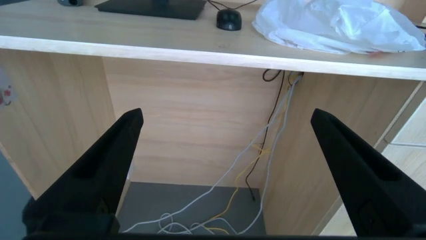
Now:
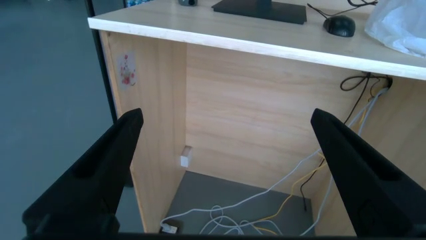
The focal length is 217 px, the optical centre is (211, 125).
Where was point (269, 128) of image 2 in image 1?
[205, 126]
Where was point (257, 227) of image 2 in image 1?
[208, 227]
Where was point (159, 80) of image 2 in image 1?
[61, 92]
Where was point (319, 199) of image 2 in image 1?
[264, 187]
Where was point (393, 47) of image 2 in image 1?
[270, 39]
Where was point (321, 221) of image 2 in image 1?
[267, 207]
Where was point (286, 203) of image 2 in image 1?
[234, 197]
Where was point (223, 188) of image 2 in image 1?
[171, 193]
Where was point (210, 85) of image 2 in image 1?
[135, 90]
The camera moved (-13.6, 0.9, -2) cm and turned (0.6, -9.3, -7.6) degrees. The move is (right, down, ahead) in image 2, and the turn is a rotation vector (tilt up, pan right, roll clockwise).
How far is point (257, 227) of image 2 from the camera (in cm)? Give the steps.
In image 1: (208, 227)
Lens distortion: small
Corrected for the turn = (208, 227) rotated by (-0.6, 9.3, 7.6) degrees = (230, 231)
Shift in x = 230 - 257 = -27 px
Pixels from centre = 230 - 211 = 19 px
Depth = (focal length × move right - pixels from centre × move ahead) / shift = (217 × (-13.6) - 19 × (-2)) / (-27) = (-2951.2 - (-38)) / (-27) = -2913.2 / (-27) = 107.9 cm
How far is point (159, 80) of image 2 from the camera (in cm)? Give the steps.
In image 1: (61, 92)
Lens distortion: small
Corrected for the turn = (61, 92) rotated by (-0.6, 9.3, 7.6) degrees = (113, 82)
Shift in x = 113 - 159 = -46 px
Pixels from centre = 113 - 211 = -98 px
Depth = (focal length × move right - pixels from centre × move ahead) / shift = (217 × (-13.6) - (-98) × (-2)) / (-46) = (-2951.2 - 196) / (-46) = -3147.2 / (-46) = 68.4 cm
